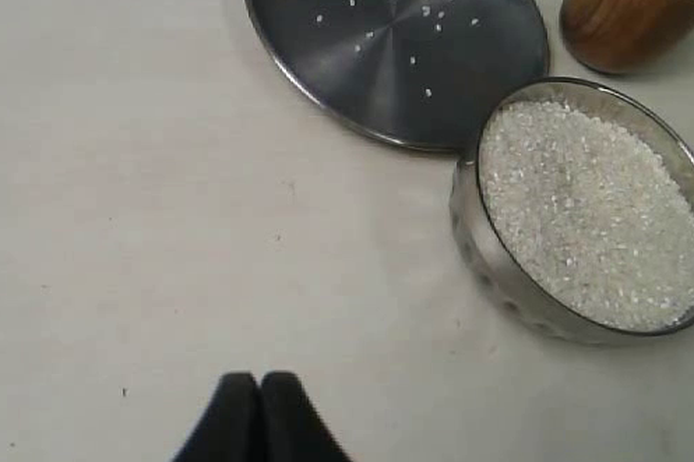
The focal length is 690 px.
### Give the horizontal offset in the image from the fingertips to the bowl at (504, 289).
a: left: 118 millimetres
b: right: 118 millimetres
b: right: 118 millimetres

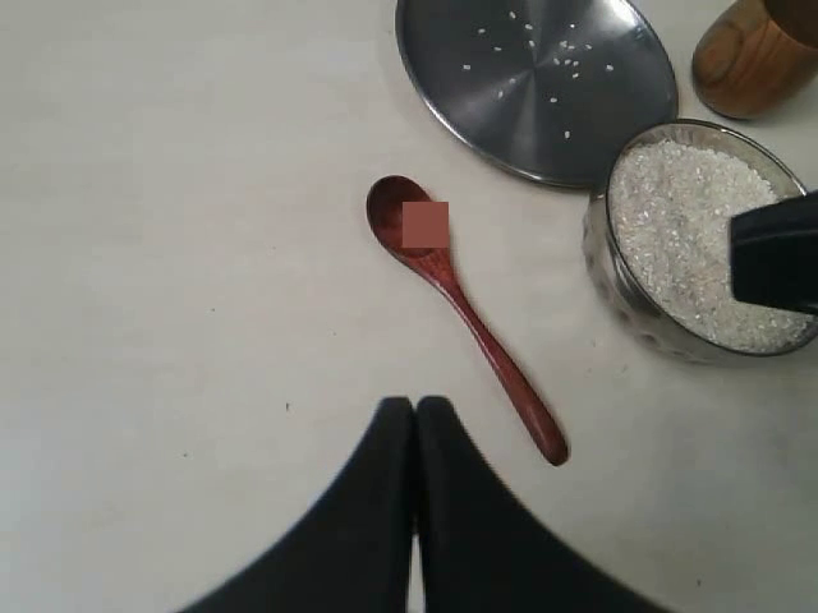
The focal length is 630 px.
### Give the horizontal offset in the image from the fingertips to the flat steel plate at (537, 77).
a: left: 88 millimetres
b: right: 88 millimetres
b: right: 88 millimetres

